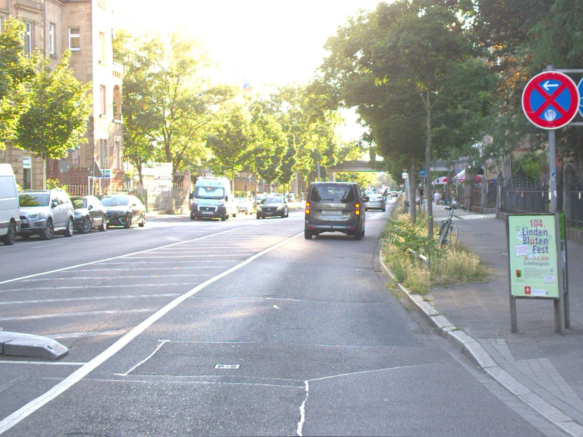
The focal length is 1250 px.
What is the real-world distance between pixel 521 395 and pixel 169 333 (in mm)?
5153

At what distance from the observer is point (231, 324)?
15340 millimetres

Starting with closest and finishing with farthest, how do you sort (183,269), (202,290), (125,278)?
(202,290), (125,278), (183,269)

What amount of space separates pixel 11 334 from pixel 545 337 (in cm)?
596

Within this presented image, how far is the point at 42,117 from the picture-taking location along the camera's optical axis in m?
51.0

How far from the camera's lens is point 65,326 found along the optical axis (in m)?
14.9

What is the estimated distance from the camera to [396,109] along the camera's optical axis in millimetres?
38454

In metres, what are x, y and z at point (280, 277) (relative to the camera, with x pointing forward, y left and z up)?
(24.24, 0.21, -1.14)

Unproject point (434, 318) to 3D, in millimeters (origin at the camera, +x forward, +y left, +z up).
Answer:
(16577, -1903, -1318)

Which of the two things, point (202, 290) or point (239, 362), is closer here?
point (239, 362)

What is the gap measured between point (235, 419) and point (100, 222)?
3941cm

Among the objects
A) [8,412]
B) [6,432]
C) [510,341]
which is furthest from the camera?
[510,341]

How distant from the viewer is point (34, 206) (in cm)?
4110

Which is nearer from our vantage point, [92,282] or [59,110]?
[92,282]

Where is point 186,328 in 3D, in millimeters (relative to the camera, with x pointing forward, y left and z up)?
(14899, 1253, -1301)

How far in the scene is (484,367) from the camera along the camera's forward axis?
11.9 meters

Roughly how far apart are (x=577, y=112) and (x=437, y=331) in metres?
3.96

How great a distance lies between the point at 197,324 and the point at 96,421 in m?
6.28

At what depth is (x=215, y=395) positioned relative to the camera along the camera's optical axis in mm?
10154

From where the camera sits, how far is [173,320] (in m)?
15.8

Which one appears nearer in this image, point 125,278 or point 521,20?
point 125,278

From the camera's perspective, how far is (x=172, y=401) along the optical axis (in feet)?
32.1

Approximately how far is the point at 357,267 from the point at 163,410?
63.7 ft
